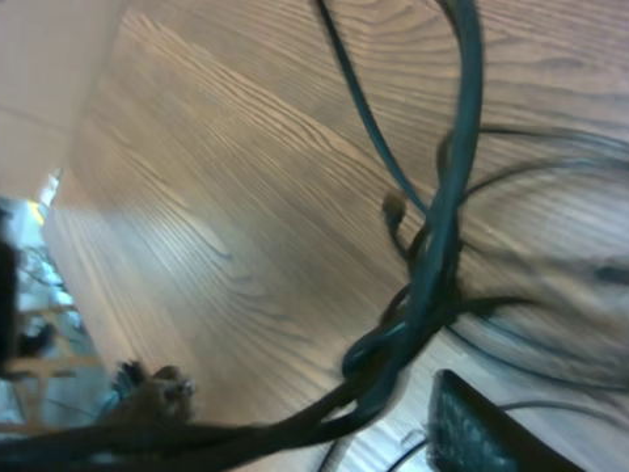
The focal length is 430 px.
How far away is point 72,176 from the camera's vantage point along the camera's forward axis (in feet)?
2.359

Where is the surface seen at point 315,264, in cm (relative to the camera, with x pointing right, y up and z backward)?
(0.1, -2.5, -38.5)

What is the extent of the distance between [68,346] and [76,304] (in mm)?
1618

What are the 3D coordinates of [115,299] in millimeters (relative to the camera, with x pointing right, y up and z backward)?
(-273, -87, -585)

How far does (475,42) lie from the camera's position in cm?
31.8

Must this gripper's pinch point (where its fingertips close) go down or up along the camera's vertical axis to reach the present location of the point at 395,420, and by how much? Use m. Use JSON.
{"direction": "down", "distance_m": 0.105}

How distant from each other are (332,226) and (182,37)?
1.210 feet

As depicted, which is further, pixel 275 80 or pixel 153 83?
pixel 153 83

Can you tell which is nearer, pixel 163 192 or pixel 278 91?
pixel 278 91

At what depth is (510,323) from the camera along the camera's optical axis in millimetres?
280

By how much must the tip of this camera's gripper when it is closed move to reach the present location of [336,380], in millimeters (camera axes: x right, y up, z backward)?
(18, -87, -261)

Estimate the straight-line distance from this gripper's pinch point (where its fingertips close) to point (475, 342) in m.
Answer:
0.230

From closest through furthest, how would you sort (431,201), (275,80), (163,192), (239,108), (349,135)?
(431,201) → (349,135) → (275,80) → (239,108) → (163,192)

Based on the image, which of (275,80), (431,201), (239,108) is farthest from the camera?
(239,108)

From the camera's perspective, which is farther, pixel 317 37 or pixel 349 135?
pixel 317 37

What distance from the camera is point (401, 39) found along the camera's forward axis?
14.08 inches

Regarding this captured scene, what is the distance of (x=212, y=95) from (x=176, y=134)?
0.077 meters

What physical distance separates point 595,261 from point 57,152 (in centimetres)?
80.2

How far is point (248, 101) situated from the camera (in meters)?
0.467

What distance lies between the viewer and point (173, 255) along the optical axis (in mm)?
517

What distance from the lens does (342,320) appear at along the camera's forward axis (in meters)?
0.360

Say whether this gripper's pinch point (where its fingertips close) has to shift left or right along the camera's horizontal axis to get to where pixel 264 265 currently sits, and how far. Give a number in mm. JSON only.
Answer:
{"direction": "left", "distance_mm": 50}

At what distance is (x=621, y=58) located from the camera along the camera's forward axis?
259 mm

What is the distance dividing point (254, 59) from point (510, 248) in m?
0.339

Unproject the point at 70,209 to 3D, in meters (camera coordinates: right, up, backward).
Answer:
(-0.409, 0.045, -0.710)

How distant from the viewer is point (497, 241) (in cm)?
29.1

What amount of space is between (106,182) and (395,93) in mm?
478
